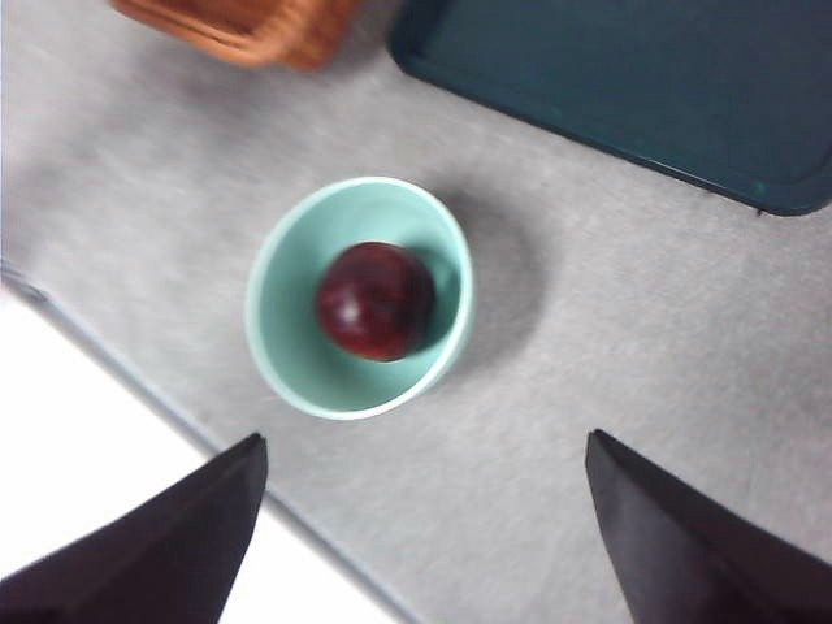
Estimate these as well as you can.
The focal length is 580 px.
Distance from the claw tips to the red fruit is estimated at 16 centimetres.
The dark tray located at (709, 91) lies roughly 26 centimetres from the fingertips.
Laterally, the bowl located at (328, 382) lies away from the gripper tips by 5 centimetres to the left.
